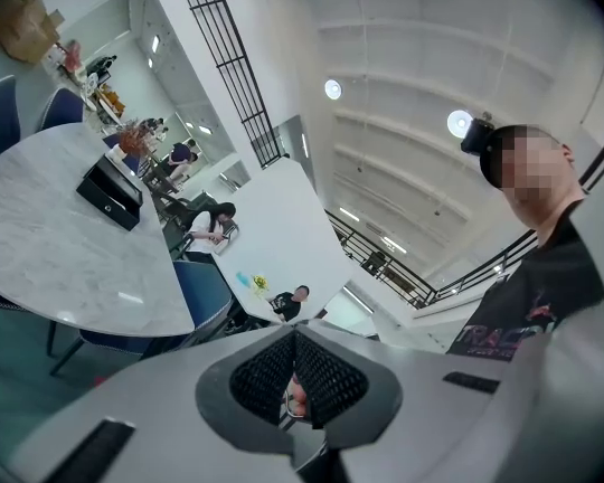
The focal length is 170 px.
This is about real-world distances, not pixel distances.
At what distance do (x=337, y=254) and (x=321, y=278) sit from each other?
1.769 feet

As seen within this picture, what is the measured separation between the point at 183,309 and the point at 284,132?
5489 mm

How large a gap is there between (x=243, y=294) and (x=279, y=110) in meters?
4.792

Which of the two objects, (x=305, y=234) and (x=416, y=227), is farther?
(x=416, y=227)

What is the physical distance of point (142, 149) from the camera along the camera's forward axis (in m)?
2.831

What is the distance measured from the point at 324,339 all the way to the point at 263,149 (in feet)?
17.190

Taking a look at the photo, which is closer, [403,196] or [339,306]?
[339,306]

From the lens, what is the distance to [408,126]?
339.9 cm

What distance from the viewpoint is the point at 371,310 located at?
4.094 meters

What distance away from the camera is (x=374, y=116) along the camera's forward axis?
3.855 meters

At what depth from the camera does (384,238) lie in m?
6.220

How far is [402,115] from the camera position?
330.5cm

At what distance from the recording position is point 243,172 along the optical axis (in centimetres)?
444.6

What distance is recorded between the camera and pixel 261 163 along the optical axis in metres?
4.677

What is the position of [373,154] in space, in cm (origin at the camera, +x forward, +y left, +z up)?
(481.2, -226.1, 272.0)

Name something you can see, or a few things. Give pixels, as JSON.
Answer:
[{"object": "box", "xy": [111, 190]}]

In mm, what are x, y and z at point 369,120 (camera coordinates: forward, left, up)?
(3963, -1920, 3358)

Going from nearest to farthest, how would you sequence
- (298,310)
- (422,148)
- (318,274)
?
1. (298,310)
2. (318,274)
3. (422,148)
